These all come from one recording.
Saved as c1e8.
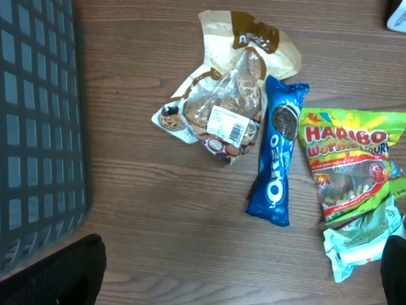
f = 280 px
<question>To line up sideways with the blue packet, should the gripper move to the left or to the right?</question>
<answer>right</answer>
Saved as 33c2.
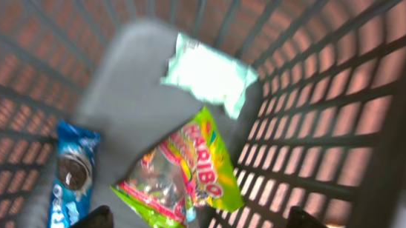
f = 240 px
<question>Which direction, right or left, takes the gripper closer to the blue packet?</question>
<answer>left</answer>
